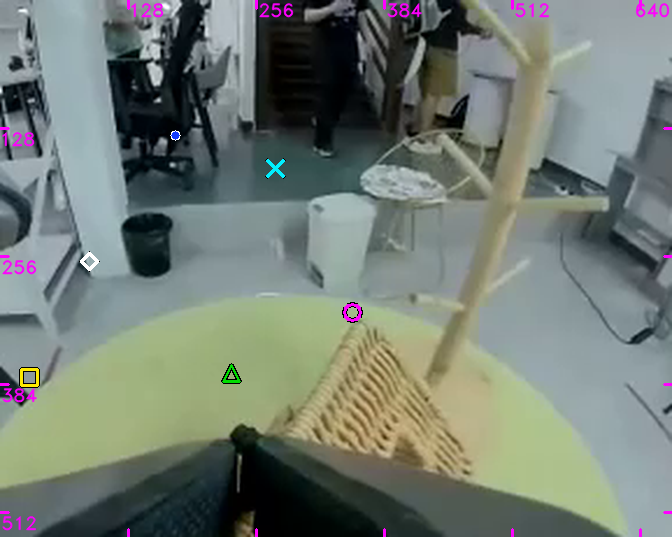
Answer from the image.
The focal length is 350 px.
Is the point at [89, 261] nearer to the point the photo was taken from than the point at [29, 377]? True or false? false
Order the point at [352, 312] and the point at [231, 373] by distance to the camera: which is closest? point at [231, 373]
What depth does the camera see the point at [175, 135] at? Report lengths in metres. 1.66
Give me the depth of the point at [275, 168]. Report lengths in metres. 2.28
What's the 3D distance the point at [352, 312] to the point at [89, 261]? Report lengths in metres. 1.60
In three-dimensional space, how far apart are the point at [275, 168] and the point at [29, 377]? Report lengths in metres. 1.87
